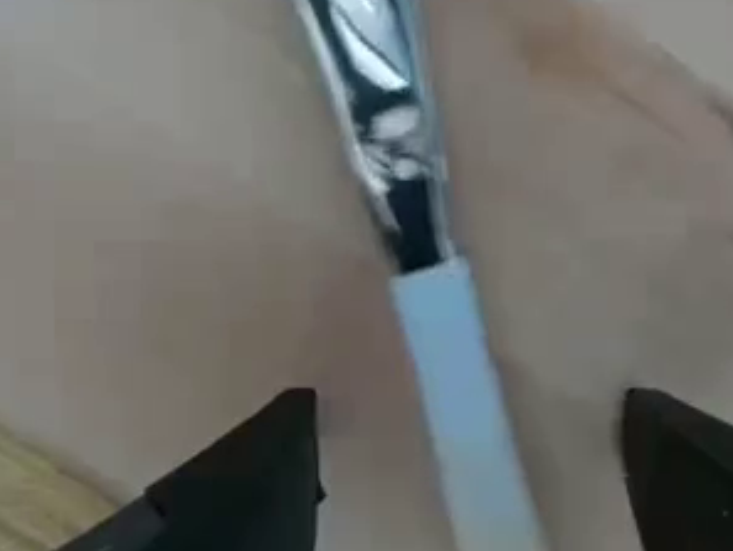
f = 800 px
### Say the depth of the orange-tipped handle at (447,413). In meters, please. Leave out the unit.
0.107

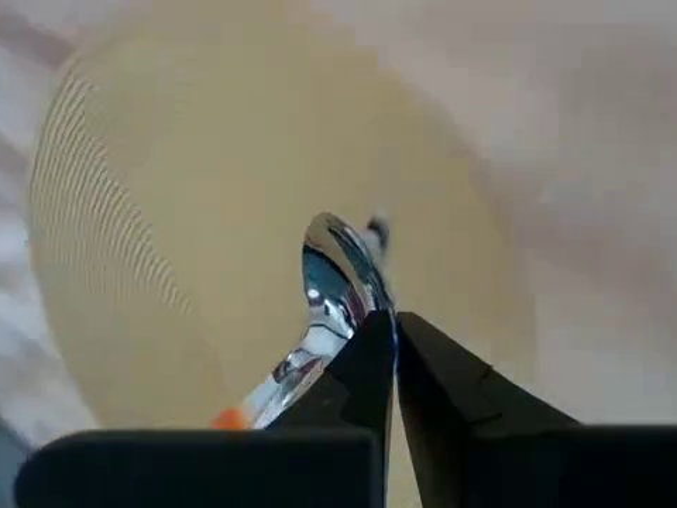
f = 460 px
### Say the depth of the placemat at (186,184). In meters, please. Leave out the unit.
0.265

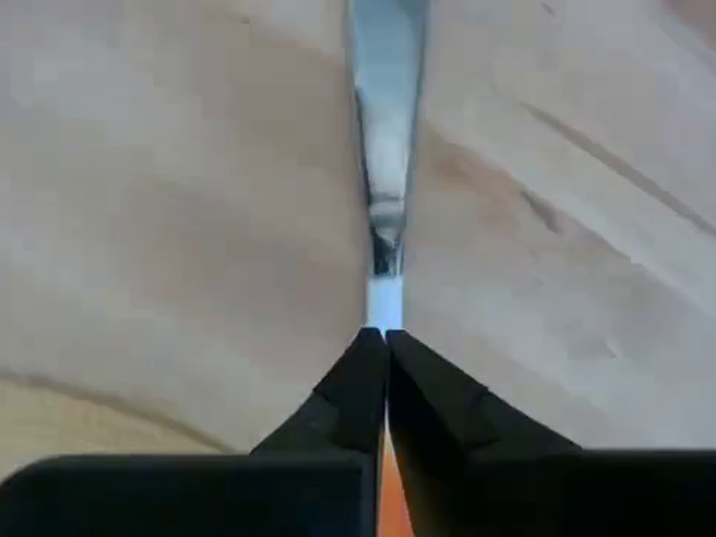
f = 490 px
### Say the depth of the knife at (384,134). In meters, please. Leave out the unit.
0.131

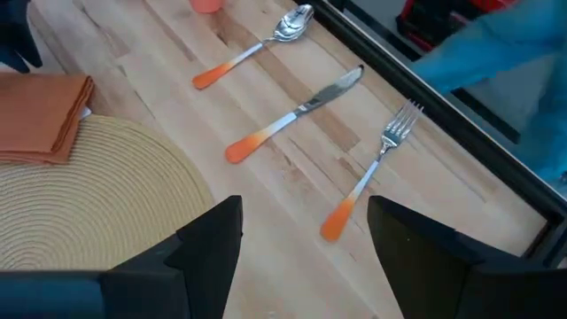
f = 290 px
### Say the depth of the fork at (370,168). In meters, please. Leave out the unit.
0.346

